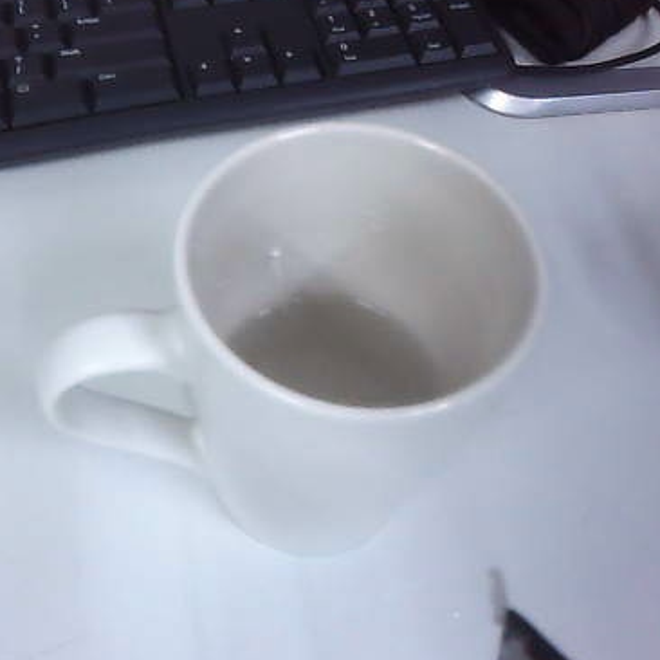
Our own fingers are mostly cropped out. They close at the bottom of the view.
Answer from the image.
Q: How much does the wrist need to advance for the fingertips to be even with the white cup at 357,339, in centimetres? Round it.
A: 17 centimetres from the fingertips.
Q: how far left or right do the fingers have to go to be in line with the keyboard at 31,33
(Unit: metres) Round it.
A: It comes to 0.09 metres to the left.
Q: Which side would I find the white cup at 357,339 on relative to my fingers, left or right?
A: Right.
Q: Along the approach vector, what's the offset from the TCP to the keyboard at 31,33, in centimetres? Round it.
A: Approx. 31 centimetres.
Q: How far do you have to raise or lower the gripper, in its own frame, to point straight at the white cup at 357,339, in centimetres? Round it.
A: It's 6 centimetres down.
